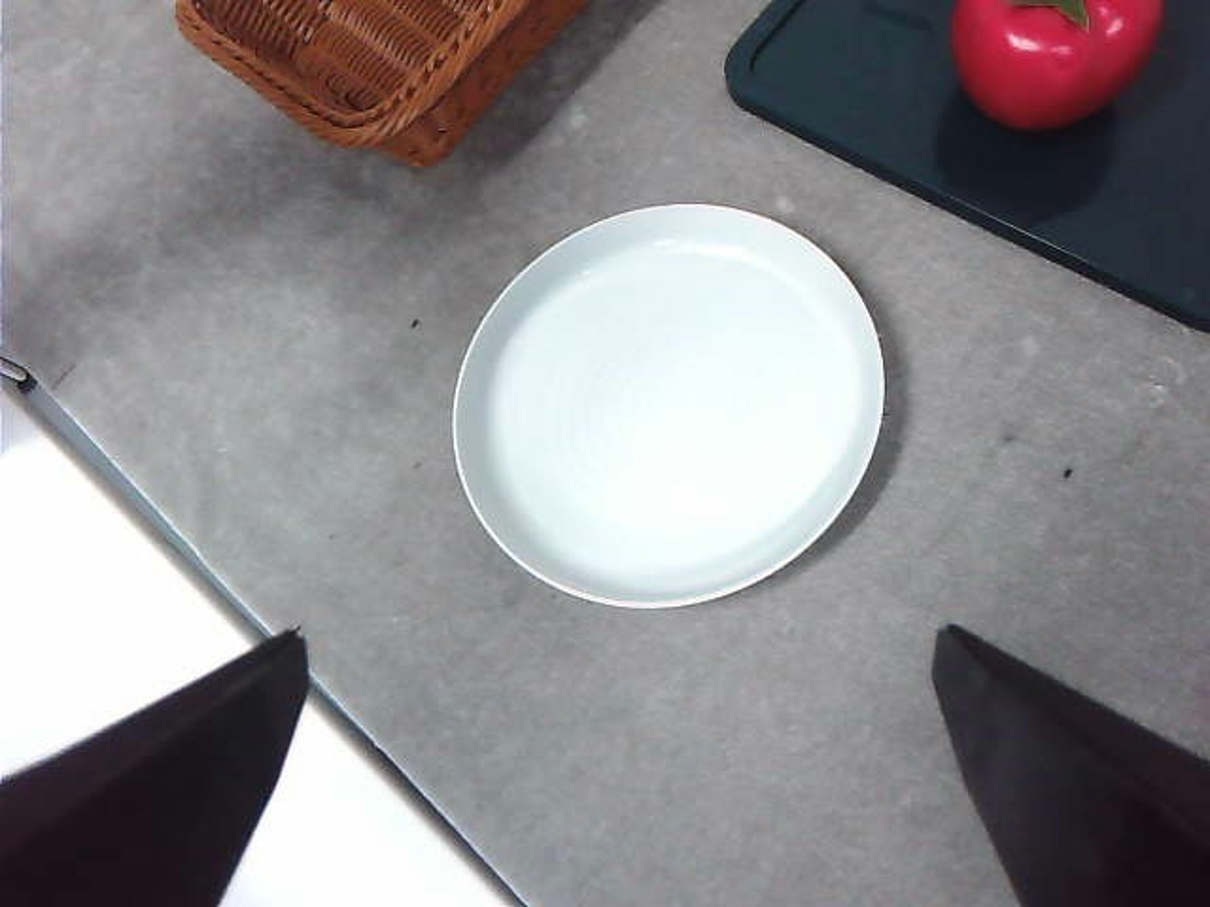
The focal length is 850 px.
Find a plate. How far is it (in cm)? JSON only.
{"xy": [670, 395], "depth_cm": 37.5}
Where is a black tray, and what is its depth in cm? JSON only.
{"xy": [1106, 197], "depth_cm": 35.4}
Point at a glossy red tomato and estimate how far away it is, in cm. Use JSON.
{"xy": [1044, 65], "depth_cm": 33.0}
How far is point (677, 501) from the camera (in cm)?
35.7
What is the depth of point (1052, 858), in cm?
9.5
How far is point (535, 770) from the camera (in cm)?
33.7
